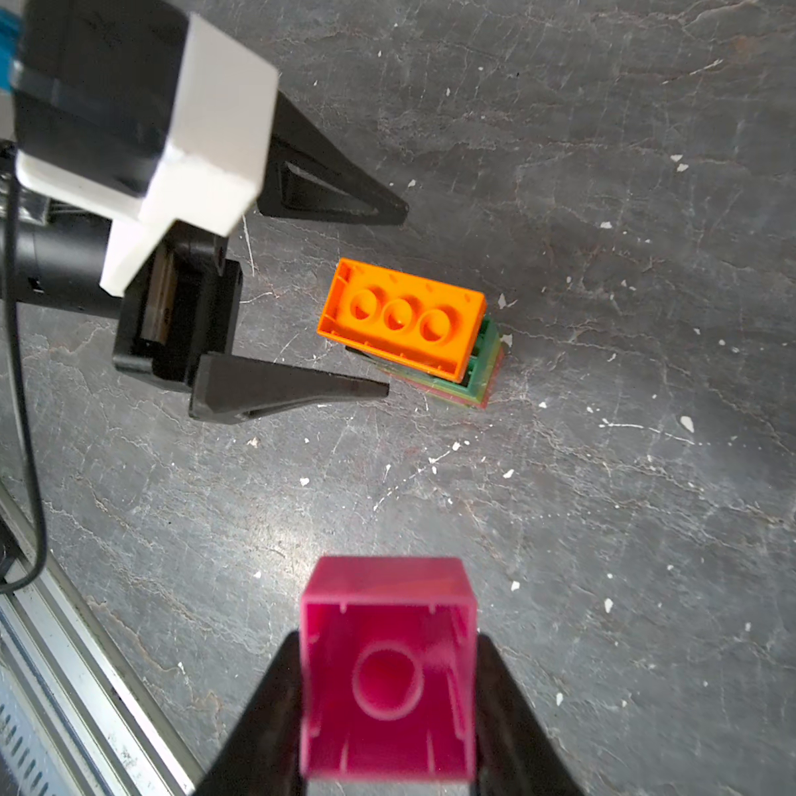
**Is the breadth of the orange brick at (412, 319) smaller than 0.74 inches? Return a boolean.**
False

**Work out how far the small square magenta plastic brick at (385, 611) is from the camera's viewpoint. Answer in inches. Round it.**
Maybe 3 inches.

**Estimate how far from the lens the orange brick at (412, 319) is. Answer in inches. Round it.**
It's 7 inches away.

